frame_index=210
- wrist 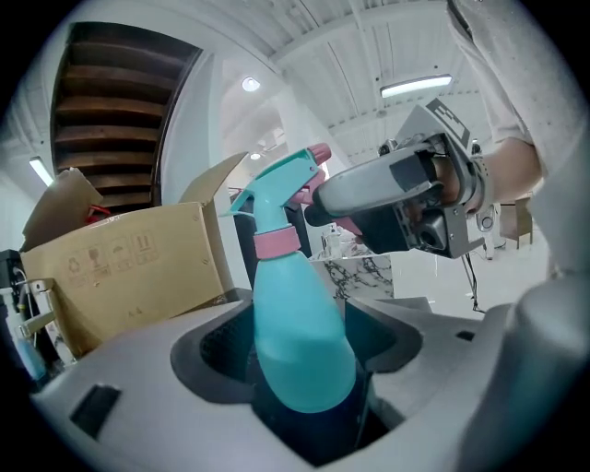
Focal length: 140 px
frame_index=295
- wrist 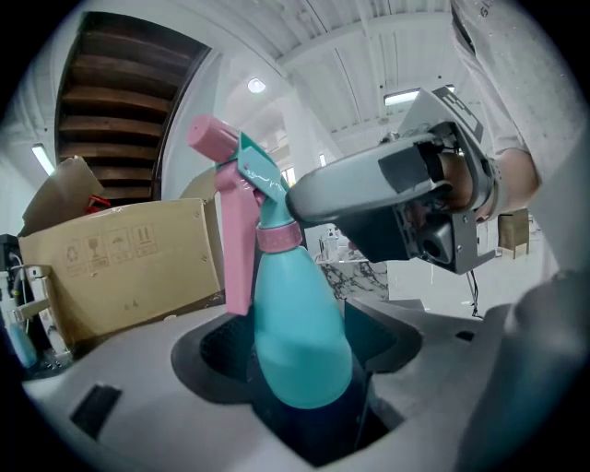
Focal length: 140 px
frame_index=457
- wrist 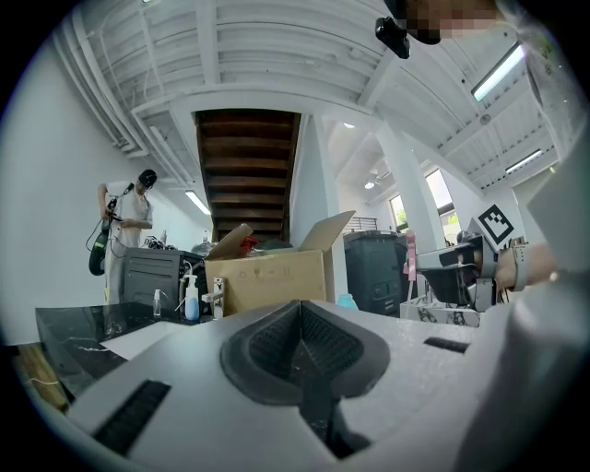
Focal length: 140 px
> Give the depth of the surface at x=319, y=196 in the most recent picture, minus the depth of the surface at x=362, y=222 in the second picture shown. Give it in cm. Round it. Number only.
102
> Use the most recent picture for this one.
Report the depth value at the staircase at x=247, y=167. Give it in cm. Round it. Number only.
170
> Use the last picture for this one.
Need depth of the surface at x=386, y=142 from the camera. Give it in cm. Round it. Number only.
128
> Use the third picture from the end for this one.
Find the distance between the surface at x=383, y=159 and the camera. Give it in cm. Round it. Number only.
7
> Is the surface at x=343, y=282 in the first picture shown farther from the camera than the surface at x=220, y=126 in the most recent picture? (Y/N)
N
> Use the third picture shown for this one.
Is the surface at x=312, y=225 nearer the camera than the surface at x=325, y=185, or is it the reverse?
surface at x=325, y=185
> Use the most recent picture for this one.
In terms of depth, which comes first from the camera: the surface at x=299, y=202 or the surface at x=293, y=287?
surface at x=293, y=287
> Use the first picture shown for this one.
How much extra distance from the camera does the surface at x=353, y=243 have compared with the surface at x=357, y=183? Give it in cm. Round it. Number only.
95
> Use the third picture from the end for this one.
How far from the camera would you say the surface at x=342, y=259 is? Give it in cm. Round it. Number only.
65
